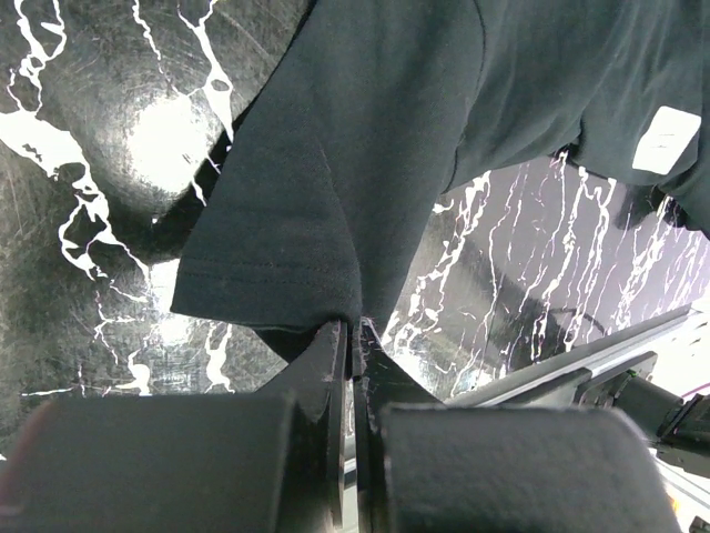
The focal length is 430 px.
[request] What distance is the surface at (188, 54) from the camera at?
[reply] Roughly 15.5 centimeters
[request] What distance is the surface at (546, 177) from the camera at?
[reply] Roughly 30.8 centimeters
[request] What distance is the surface at (537, 146) from the camera at?
[reply] Roughly 26.8 centimeters
[request] What distance is the surface at (596, 371) from the camera at?
[reply] Roughly 48.2 centimeters
[request] What distance is the surface at (145, 76) from the camera at?
[reply] Roughly 15.0 centimeters
[request] What distance is the surface at (634, 257) from the camera at?
[reply] Roughly 44.4 centimeters
[request] For this image, determine the depth of the surface at (652, 332).
[reply] Roughly 55.6 centimeters
